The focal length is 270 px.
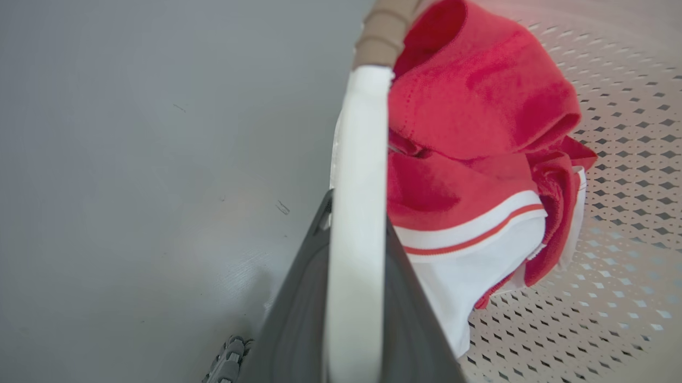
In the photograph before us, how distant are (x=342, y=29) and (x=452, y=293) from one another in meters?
0.386

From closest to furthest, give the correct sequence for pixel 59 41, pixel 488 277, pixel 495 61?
1. pixel 495 61
2. pixel 488 277
3. pixel 59 41

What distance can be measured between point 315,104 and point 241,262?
10.16 inches

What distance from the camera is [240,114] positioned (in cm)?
36.5

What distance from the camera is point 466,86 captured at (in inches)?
4.39

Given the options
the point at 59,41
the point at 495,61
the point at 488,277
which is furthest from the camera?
the point at 59,41

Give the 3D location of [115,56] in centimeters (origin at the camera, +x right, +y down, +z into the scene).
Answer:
(-29.5, -17.7, 32.6)

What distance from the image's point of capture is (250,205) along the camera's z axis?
0.383 metres

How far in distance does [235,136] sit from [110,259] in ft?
0.776

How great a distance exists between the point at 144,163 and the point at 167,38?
170mm

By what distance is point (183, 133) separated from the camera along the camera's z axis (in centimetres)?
35.3

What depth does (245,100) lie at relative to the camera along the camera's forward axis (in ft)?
1.196

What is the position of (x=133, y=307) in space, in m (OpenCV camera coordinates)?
(-0.287, 0.162, 0.360)

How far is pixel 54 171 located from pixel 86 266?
0.433 ft

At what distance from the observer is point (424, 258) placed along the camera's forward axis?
119 millimetres

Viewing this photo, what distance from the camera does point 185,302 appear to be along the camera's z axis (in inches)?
14.93

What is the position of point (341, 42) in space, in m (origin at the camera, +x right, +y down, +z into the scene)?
(0.001, -0.222, 0.380)

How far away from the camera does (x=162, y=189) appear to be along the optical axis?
353mm

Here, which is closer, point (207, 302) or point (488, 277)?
point (488, 277)

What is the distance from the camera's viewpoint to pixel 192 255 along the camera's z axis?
0.371 metres

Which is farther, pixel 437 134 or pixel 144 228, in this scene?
pixel 144 228

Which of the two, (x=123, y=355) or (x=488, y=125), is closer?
(x=488, y=125)

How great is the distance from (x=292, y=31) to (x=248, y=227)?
289mm
